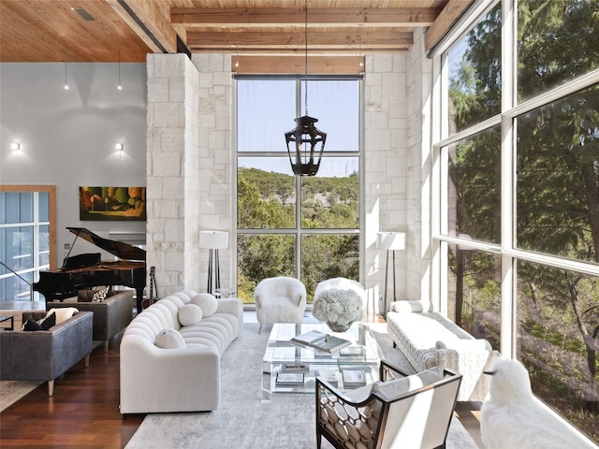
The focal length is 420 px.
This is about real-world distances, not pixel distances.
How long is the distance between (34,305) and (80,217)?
5.61 ft

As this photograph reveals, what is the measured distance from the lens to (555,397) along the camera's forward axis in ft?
10.8

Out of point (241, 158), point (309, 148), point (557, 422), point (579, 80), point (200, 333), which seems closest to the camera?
point (557, 422)

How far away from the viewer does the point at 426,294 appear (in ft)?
19.9

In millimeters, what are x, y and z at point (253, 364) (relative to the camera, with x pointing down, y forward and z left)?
(1558, 4652, 516)

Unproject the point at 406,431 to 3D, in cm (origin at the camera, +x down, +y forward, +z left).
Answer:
(126, 254, -65)

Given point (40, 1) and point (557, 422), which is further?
point (40, 1)

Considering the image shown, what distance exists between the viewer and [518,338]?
3.80 meters

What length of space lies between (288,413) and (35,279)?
22.0 ft

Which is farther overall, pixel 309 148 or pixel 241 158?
pixel 241 158

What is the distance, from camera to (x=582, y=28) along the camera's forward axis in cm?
294

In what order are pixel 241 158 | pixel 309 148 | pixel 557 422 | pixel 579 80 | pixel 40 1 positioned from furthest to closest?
pixel 241 158 > pixel 40 1 > pixel 309 148 > pixel 579 80 > pixel 557 422

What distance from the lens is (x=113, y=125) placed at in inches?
293

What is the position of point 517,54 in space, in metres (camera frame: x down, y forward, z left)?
(-1.55, 3.81, -1.98)

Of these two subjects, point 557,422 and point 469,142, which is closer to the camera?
point 557,422

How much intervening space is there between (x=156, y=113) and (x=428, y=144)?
3.97 m

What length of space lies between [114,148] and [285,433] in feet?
20.0

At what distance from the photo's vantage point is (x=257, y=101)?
24.0ft

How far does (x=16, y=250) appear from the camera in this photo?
7.86m

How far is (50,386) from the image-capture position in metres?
3.88

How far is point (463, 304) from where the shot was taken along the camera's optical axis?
5035mm

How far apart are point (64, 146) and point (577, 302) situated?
7.91 m

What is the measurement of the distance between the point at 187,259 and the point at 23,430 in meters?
3.22
